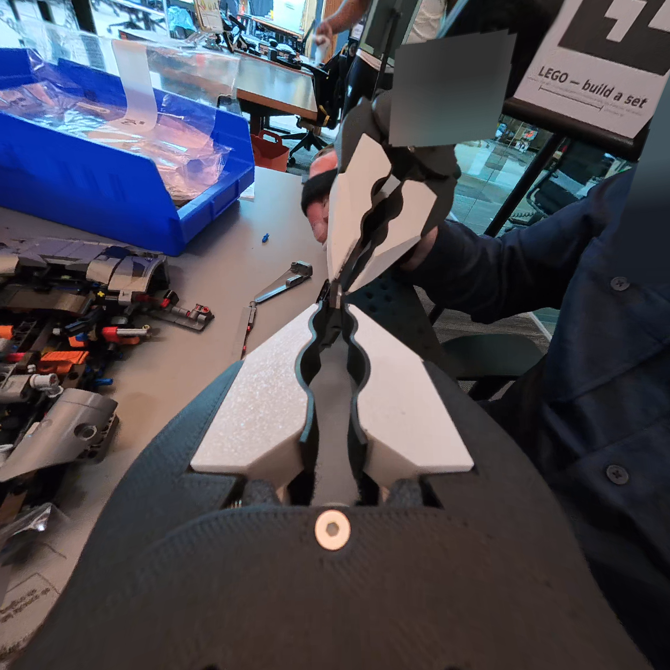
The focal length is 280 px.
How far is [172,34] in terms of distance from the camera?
11.870 feet

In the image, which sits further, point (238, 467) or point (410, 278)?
point (410, 278)

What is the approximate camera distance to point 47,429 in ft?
0.445

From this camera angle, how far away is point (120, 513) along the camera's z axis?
0.055 metres

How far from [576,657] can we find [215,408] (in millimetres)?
79

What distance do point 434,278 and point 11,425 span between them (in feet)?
1.255

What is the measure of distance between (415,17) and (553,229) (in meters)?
1.665

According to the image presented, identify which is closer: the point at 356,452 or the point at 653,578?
the point at 356,452

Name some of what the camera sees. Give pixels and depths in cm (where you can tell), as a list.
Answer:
- small blue pin (265, 238): 37.4 cm
- blue bin (109, 181): 25.2 cm
- grey table (203, 362): 23.3 cm
- part-built lego car (68, 326)

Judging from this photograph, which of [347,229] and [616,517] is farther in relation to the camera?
[616,517]

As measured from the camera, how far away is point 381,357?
0.096 meters

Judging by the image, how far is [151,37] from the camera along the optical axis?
3.726ft

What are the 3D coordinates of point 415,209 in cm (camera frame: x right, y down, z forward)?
(5.1, -7.9, 17.8)

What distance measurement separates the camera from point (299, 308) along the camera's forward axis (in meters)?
0.307

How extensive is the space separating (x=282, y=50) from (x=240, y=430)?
292.7 cm

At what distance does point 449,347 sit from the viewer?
463 millimetres

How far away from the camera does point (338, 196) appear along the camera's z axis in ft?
0.512

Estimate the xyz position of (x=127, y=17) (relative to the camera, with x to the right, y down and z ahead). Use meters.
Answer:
(-2.816, -4.311, 3.822)
